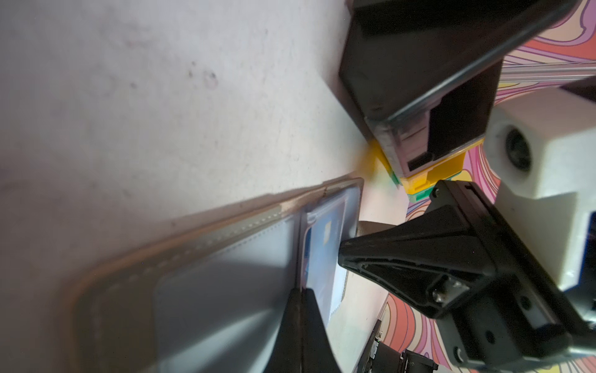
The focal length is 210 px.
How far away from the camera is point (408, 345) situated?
2.321ft

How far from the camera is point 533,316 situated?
0.335 feet

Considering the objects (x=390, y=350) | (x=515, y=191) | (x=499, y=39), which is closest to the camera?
(x=499, y=39)

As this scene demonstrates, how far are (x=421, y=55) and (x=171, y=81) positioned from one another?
0.091m

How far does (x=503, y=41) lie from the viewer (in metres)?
0.067

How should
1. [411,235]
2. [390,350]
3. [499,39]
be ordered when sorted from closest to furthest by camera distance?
[499,39] → [411,235] → [390,350]

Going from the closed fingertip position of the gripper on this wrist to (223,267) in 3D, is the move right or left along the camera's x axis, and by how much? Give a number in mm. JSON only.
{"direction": "left", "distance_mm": 23}

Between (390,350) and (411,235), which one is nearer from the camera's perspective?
(411,235)

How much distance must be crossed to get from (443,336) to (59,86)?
0.208 meters

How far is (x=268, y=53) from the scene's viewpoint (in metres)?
0.061

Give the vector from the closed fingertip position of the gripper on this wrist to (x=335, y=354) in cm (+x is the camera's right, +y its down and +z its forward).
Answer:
(4.1, 12.8, 13.9)

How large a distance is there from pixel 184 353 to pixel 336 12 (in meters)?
0.128

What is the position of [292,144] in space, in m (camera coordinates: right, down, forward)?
(-0.003, -0.015, 0.082)

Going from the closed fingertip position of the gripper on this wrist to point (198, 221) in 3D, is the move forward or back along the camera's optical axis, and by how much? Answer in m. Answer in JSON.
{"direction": "back", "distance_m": 0.037}

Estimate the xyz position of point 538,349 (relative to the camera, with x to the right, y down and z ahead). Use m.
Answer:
(0.114, 0.074, 0.099)

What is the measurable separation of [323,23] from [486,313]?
0.167 meters

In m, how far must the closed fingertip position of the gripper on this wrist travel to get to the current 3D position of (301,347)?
0.031

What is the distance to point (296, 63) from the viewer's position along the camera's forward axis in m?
0.073

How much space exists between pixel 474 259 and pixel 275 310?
0.108 meters

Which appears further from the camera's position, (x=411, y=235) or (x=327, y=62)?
(x=411, y=235)

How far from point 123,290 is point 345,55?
0.115 m

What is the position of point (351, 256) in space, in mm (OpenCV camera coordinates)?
(34, 45, 136)

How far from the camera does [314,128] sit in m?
0.092

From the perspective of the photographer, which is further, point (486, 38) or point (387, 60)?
point (387, 60)

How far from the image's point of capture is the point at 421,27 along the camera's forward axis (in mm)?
86

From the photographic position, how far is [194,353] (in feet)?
0.200

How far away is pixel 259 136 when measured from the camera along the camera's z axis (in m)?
0.066
